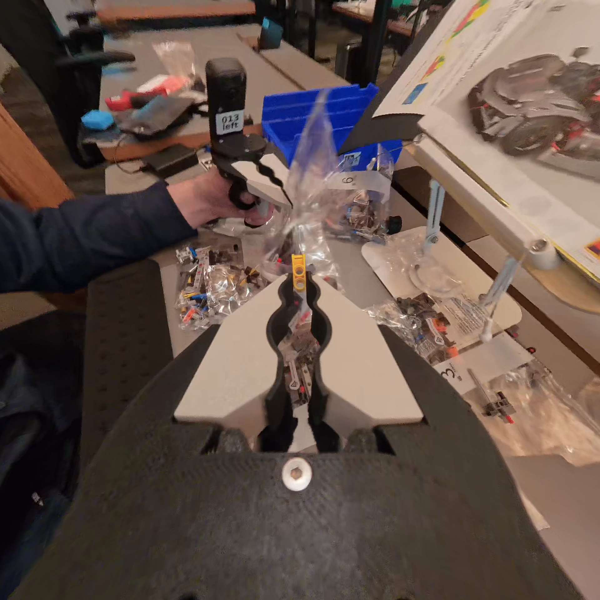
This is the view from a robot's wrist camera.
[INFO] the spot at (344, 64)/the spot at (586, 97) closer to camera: spot at (586, 97)
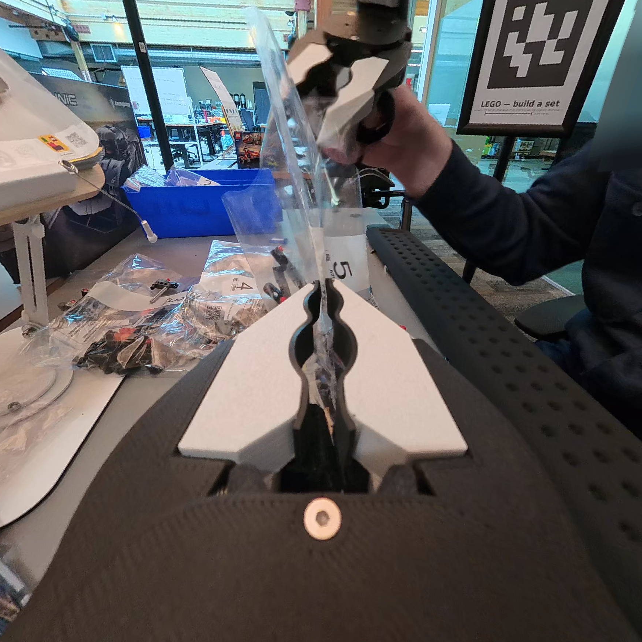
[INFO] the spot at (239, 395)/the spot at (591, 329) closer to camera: spot at (239, 395)
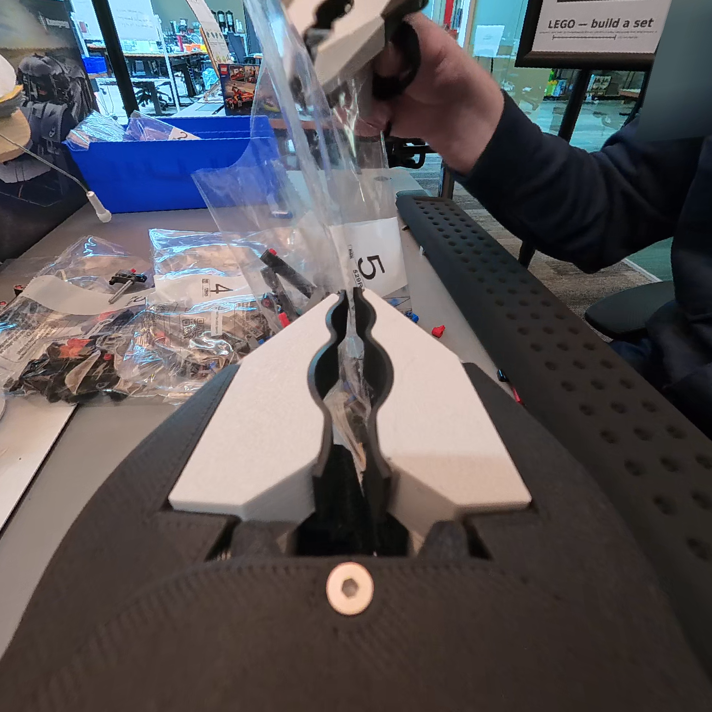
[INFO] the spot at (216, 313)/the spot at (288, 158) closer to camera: spot at (288, 158)
